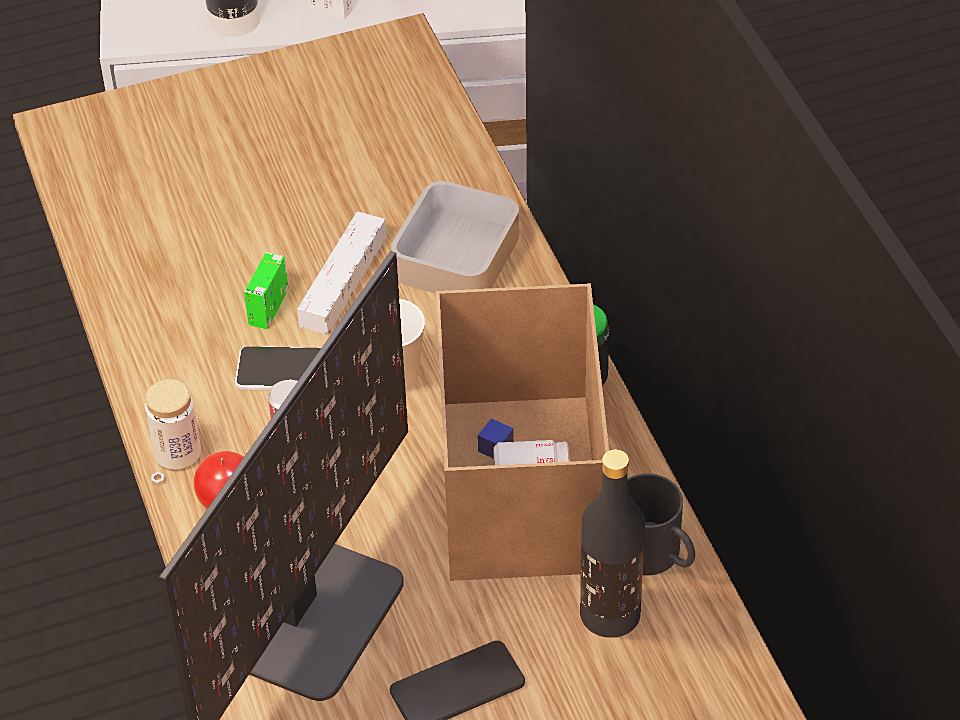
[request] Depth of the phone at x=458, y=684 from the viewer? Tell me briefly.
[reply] 2.89 m or so.
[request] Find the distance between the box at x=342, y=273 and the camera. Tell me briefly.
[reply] The box at x=342, y=273 sits about 3.33 m away.
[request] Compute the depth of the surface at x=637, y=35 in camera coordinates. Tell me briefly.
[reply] The depth is 3.34 m.
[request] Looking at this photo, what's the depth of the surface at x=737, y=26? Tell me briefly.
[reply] Depth: 2.96 m.
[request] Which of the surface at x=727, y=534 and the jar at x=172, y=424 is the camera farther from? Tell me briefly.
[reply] I think the surface at x=727, y=534.
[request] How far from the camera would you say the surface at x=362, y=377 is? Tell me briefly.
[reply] About 2.86 m.
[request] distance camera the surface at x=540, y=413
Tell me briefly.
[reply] About 3.19 m.
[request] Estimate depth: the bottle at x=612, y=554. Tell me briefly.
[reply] The depth is 2.82 m.
